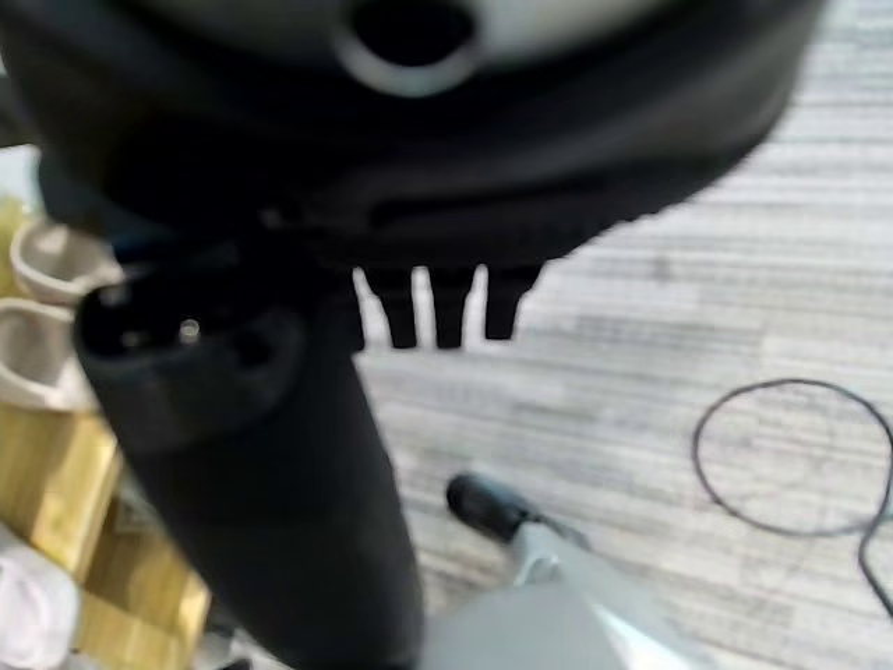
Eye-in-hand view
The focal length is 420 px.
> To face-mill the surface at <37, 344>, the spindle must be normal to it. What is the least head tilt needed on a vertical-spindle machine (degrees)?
37 degrees.
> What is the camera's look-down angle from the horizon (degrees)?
66 degrees.
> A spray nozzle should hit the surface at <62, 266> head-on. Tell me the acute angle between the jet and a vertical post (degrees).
38 degrees.
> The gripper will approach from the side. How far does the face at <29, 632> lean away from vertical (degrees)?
84 degrees.
